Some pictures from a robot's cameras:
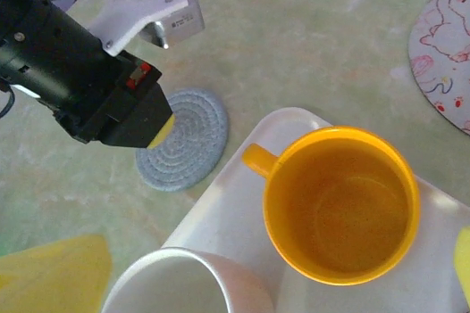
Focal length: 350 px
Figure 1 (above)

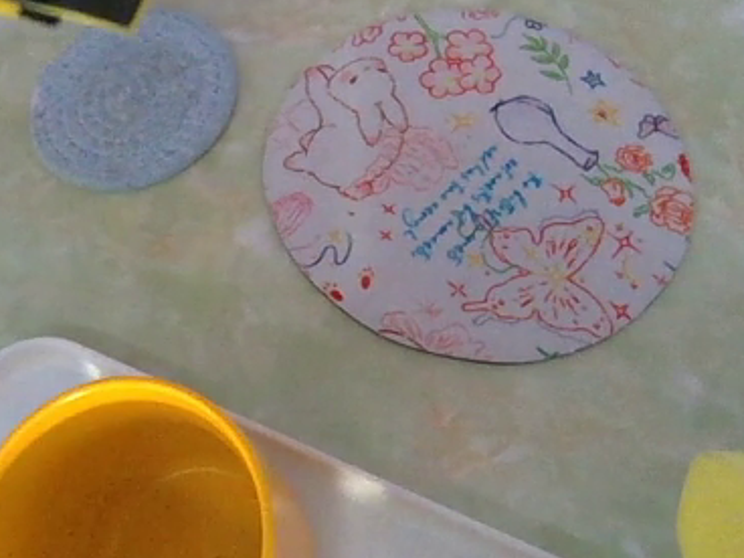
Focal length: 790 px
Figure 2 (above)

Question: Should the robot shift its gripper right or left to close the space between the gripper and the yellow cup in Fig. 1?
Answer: right

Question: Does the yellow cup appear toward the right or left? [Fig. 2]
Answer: left

